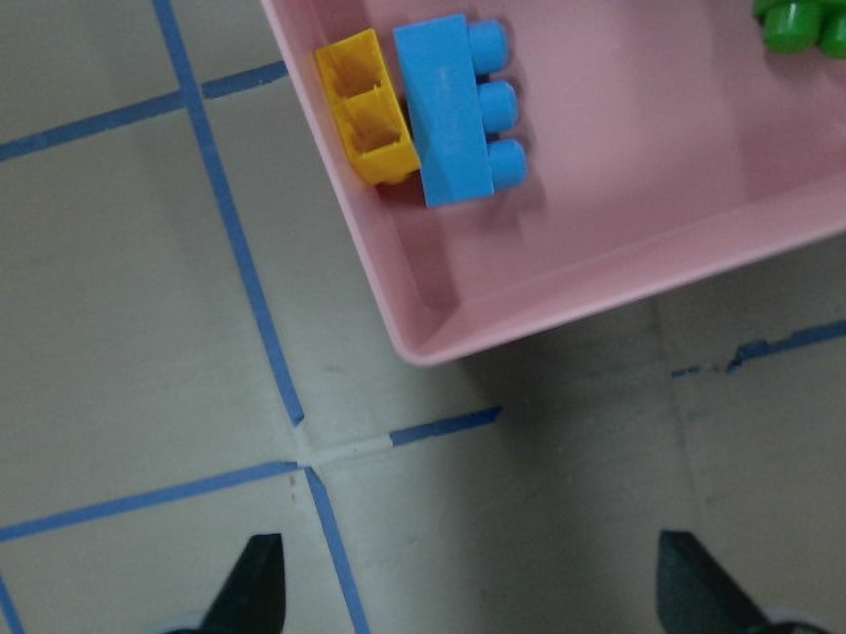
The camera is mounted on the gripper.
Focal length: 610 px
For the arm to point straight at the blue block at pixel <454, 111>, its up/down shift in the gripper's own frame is 5.8 inches up.
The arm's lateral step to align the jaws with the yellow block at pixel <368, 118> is 1.7 inches to the left.
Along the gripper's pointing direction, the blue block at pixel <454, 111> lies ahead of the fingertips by 7.2 inches.
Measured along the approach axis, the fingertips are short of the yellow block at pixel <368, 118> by 6.4 inches.
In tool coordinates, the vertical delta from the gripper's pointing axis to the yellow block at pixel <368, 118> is 5.5 inches up.
